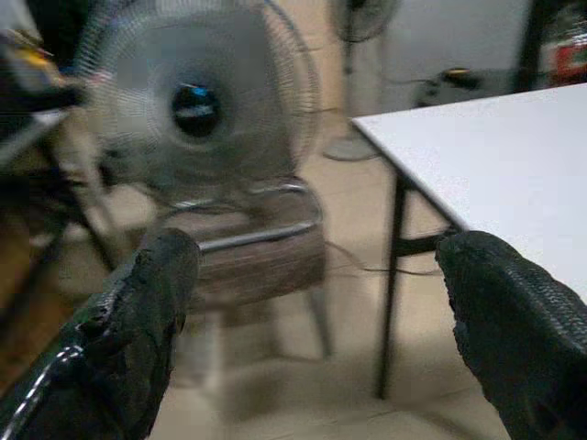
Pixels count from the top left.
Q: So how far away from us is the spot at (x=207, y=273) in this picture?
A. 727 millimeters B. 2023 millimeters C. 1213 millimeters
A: A.
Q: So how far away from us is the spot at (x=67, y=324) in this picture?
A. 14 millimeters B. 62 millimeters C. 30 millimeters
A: B.
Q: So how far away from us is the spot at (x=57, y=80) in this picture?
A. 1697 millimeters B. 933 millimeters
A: B.
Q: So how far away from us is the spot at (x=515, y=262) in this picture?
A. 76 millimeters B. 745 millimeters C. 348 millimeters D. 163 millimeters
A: A.
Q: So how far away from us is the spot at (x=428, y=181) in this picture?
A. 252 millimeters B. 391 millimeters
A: B.
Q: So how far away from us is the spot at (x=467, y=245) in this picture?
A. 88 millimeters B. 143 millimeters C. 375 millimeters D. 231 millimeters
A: A.
